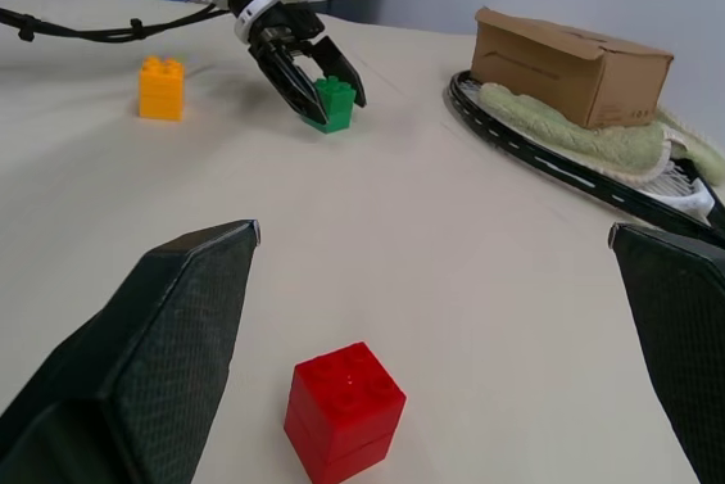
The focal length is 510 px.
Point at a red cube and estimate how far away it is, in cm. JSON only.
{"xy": [347, 405], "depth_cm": 16.5}
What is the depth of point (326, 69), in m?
0.450
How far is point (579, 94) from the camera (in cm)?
53.2
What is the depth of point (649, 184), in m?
0.507
